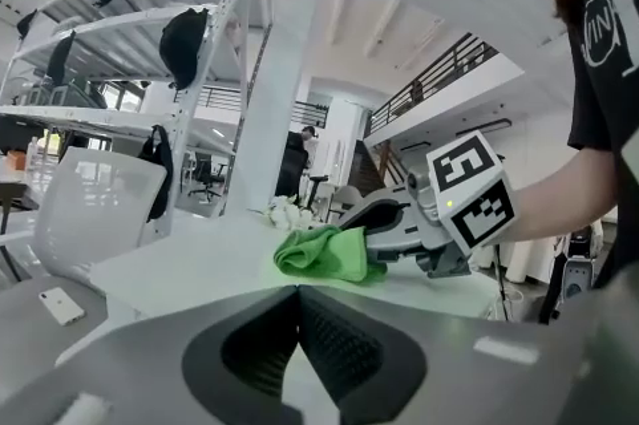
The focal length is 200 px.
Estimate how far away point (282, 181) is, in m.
1.857
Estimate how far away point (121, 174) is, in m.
0.464
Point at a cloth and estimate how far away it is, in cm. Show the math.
Position in the image: (328, 254)
Edge pixels: (277, 249), (367, 256)
Size in the image = sqrt((367 - 277)**2 + (256 - 249)**2) = 90 px
Physical size ~ 10.0 cm
Distance from the camera = focal length * physical size / size in the image = 200 * 10.0 / 90 = 22.2 cm
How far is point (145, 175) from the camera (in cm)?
47.5
